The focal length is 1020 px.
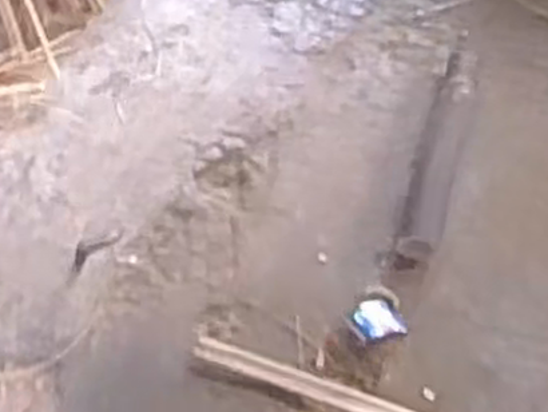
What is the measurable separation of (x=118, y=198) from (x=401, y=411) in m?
0.602

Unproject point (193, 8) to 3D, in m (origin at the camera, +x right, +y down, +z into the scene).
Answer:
(-0.164, -0.398, 2.074)

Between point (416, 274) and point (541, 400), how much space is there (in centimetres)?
27.1

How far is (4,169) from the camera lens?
176.7 cm

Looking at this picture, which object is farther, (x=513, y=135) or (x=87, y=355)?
(x=513, y=135)

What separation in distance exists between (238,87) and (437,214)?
0.467m

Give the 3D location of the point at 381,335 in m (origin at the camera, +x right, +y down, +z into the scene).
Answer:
(0.167, 0.202, 1.599)

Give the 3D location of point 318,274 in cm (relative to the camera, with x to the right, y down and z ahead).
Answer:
(7.3, 11.3, 166.9)

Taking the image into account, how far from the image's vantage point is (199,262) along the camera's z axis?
5.491 feet

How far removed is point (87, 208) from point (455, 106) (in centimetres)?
68.4

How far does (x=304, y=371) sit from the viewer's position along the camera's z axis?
1575 millimetres

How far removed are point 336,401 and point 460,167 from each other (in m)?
0.569

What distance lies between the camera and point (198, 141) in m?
1.846

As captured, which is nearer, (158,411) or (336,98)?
(158,411)

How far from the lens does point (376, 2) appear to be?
213.8 centimetres

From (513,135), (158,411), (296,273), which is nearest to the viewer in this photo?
(158,411)

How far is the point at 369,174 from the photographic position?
1.796 metres

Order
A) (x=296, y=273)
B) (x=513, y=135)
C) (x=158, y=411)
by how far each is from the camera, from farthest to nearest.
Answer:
(x=513, y=135) > (x=296, y=273) > (x=158, y=411)

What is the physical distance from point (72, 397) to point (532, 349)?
0.714 meters

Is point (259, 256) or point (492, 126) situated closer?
point (259, 256)

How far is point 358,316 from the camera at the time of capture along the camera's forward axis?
1619mm

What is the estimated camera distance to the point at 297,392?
1546 mm

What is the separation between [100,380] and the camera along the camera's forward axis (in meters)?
1.516
